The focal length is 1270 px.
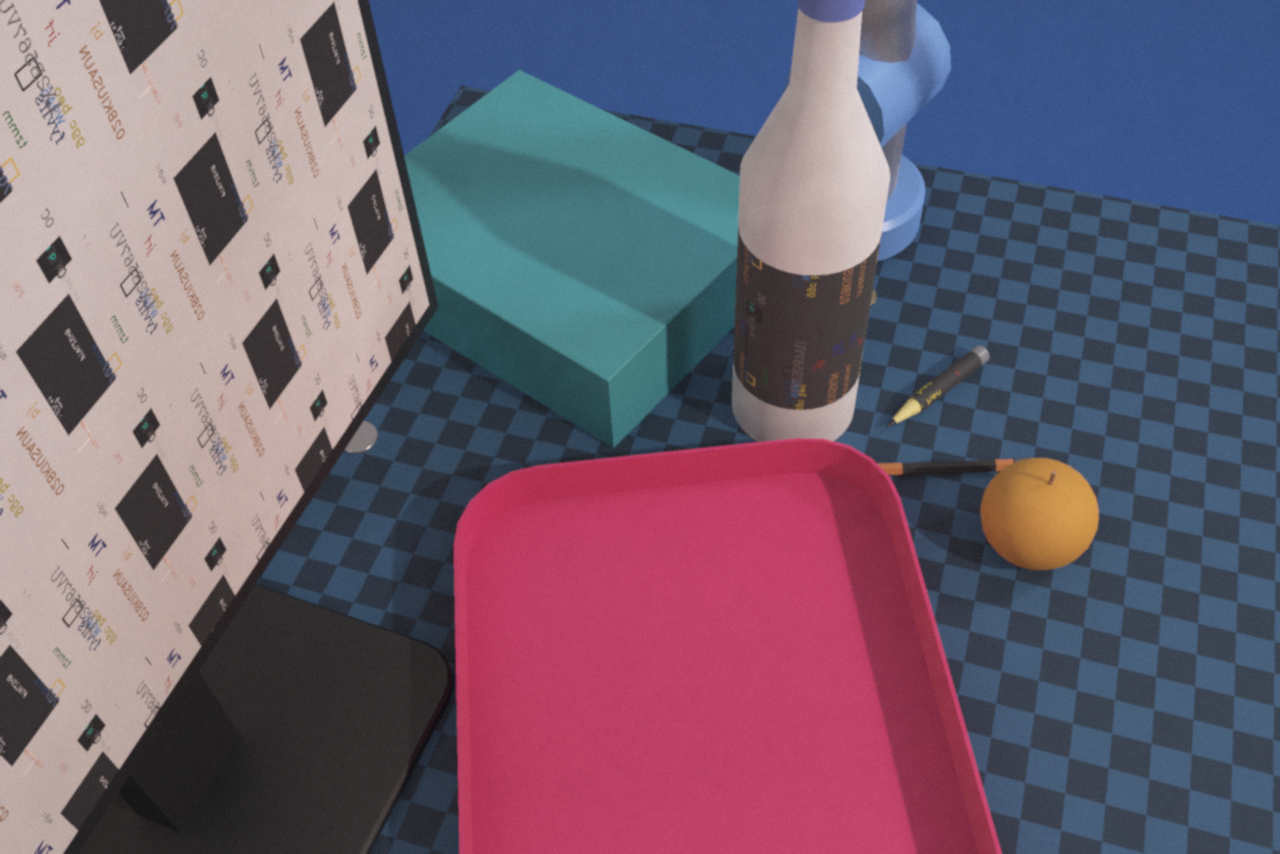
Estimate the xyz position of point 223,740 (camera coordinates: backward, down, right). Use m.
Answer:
(-0.643, 0.158, -0.210)

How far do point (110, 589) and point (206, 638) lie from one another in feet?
0.282

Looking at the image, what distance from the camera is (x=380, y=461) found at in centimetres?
77.8

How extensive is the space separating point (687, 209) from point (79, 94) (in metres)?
0.452

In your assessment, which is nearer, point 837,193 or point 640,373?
point 837,193

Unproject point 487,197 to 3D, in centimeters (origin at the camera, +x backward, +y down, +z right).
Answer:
(-82.8, -14.9, -9.9)

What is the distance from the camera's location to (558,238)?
0.801 meters

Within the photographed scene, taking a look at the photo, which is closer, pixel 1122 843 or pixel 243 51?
pixel 243 51

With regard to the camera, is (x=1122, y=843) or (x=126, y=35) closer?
(x=126, y=35)

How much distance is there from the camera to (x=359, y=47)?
0.570 meters

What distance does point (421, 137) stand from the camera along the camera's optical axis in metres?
2.349

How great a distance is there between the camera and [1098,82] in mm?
2382

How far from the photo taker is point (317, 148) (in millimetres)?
560

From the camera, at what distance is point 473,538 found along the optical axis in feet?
2.396

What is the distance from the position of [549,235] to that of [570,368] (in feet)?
0.344

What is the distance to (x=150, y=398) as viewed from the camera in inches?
19.52

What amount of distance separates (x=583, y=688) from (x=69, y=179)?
1.219ft
